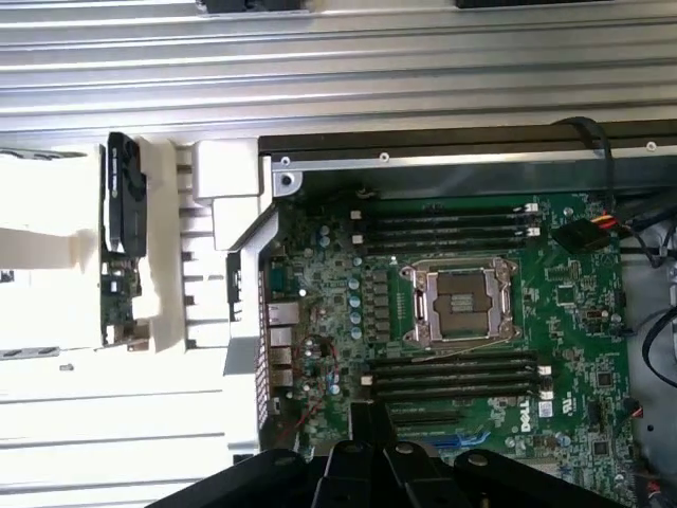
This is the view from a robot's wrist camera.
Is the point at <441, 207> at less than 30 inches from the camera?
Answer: yes
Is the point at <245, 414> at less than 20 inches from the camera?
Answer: yes
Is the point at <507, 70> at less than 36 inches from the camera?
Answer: yes
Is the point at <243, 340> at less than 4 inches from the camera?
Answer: no
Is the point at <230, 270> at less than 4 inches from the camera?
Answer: no
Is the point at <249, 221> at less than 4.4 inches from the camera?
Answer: no
